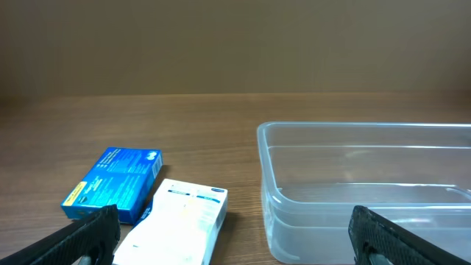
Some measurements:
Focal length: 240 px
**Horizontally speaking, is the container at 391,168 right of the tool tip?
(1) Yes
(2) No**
1

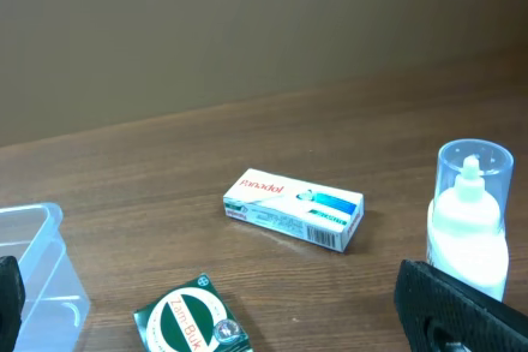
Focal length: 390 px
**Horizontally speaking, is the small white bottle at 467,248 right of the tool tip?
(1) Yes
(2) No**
1

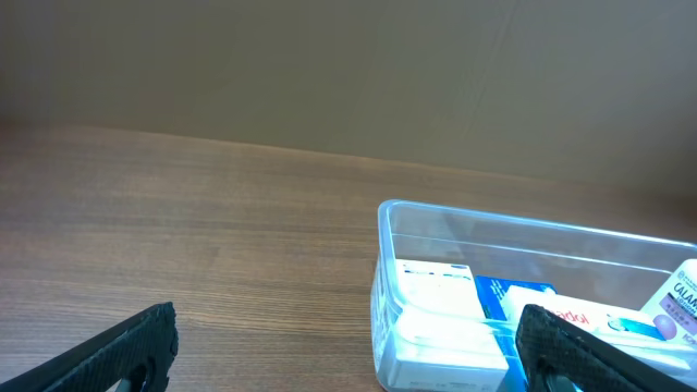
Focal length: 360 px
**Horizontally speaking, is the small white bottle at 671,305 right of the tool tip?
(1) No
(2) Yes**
2

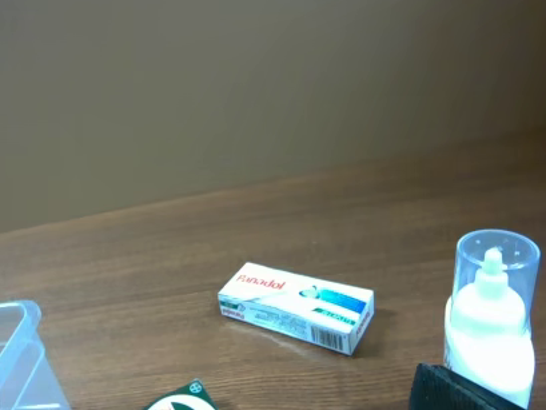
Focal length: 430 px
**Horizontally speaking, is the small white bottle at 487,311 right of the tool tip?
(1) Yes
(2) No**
1

